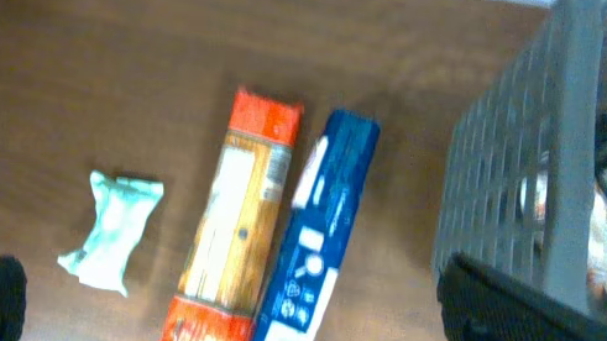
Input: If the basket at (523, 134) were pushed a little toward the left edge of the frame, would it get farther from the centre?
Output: no
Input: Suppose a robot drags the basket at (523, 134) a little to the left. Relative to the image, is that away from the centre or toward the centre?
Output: toward the centre
